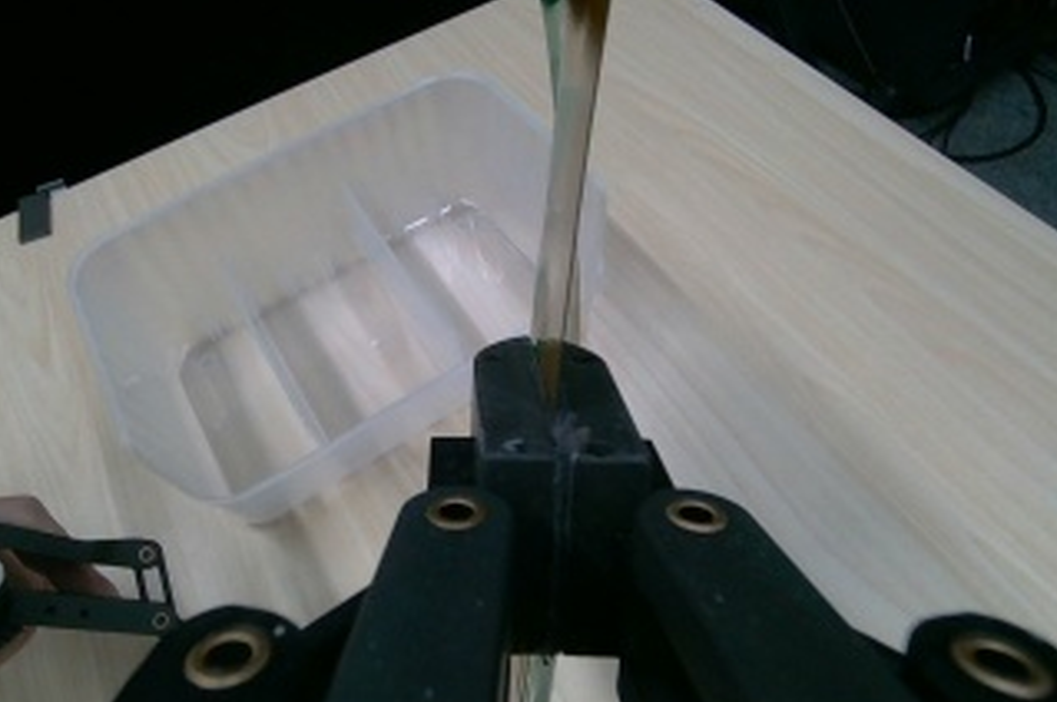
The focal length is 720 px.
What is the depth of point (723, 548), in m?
0.07
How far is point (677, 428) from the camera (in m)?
0.36
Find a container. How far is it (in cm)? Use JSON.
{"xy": [296, 299], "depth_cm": 43.2}
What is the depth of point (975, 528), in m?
0.32
